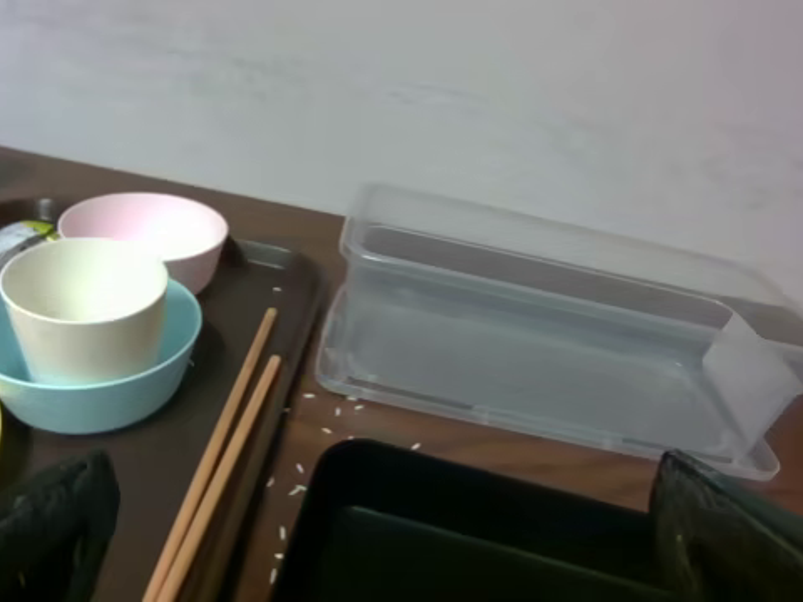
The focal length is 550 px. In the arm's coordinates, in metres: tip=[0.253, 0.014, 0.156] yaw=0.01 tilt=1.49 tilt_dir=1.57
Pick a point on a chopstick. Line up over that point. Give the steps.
Chopstick: pixel (211, 452)
Going straight down, the gripper lands: below the image
Offset right in the image ≈ -0.070 m
Offset up in the image ≈ 0.151 m
Image right, in the arm's axes = (cos(yaw), sin(yaw)) = (cos(0.01), sin(0.01)) = (1.000, 0.010)
Image up, in the arm's axes = (-sin(yaw), cos(yaw)) = (-0.010, 1.000)
Move = offset right * image right + offset up * image up = -0.070 * (1.000, 0.010) + 0.151 * (-0.010, 1.000) = (-0.072, 0.150) m
New position = tip + move = (0.253, 0.014) + (-0.072, 0.150) = (0.181, 0.164) m
Length of the move = sqrt((-0.072)^2 + 0.150^2) = 0.166 m
Lined up before moving (within 0.02 m)? 0.166 >= 0.02, so no
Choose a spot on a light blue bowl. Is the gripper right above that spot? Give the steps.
Light blue bowl: pixel (64, 408)
Going straight down, the gripper lands: below the image
Offset right in the image ≈ -0.144 m
Offset up in the image ≈ 0.146 m
Image right, in the arm's axes = (cos(yaw), sin(yaw)) = (cos(0.01), sin(0.01)) = (1.000, 0.010)
Image up, in the arm's axes = (-sin(yaw), cos(yaw)) = (-0.010, 1.000)
Move = offset right * image right + offset up * image up = -0.144 * (1.000, 0.010) + 0.146 * (-0.010, 1.000) = (-0.145, 0.145) m
New position = tip + move = (0.253, 0.014) + (-0.145, 0.145) = (0.108, 0.159) m
Length of the move = sqrt((-0.145)^2 + 0.145^2) = 0.205 m
Lined up (within 0.02 m)? 0.205 >= 0.02, so no
